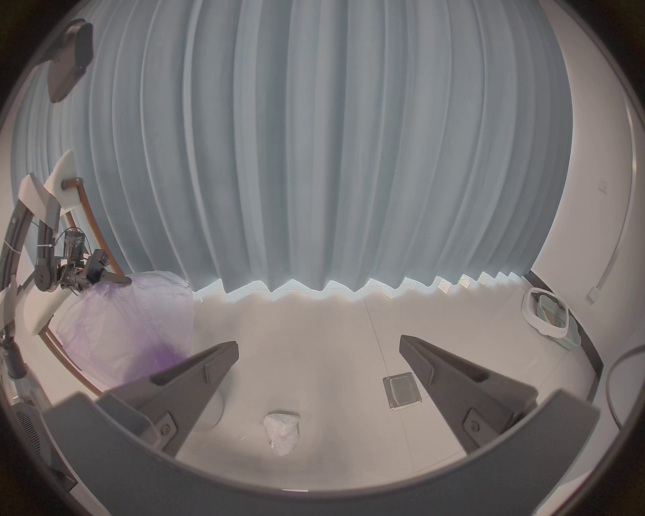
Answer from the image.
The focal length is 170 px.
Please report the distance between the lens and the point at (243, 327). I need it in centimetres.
Approx. 64.9 cm
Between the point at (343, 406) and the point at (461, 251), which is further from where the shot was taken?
The point at (461, 251)
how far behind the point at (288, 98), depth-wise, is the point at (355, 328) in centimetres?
Approx. 22.7 cm
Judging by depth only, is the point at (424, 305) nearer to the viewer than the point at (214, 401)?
No
